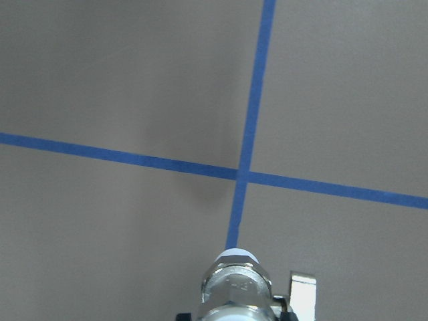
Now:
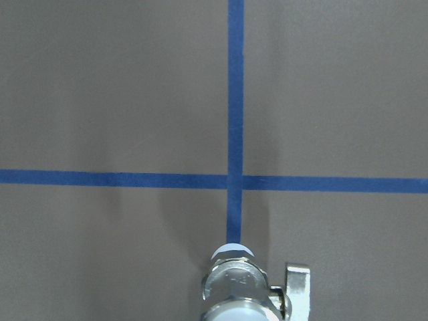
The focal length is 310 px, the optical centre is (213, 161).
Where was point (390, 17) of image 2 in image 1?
[368, 57]
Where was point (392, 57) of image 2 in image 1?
[366, 89]
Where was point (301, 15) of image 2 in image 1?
[297, 47]
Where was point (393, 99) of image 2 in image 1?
[363, 123]
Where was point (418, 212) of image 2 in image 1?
[374, 216]
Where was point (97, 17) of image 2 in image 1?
[135, 30]
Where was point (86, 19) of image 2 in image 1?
[126, 31]
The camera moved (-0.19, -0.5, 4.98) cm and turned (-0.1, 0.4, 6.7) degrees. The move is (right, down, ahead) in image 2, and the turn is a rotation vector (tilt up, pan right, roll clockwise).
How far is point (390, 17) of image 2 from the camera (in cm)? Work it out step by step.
Same point in image 1: (368, 57)
Lens distortion: small
With the camera's turn undone = (368, 57) rotated by (0.1, -0.4, -6.7) degrees = (352, 40)
Disparity in x = 352 - 390 = -38 px
Pixels from centre = 352 - 213 = 139 px
Depth = (focal length · move right - pixels from centre · move ahead) / disparity = (310 · (-0.19) - 139 · 4.98) / (-38) = (-58.9 - 692.22) / (-38) = -751.12 / (-38) = 19.8 cm
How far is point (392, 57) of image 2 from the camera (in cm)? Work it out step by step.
Same point in image 1: (366, 89)
Lens distortion: small
With the camera's turn undone = (366, 89) rotated by (0.1, -0.4, -6.7) degrees = (354, 71)
Disparity in x = 354 - 392 = -38 px
Pixels from centre = 354 - 213 = 141 px
Depth = (focal length · move right - pixels from centre · move ahead) / disparity = (310 · (-0.19) - 141 · 4.98) / (-38) = (-58.9 - 702.18) / (-38) = -761.08 / (-38) = 20.0 cm
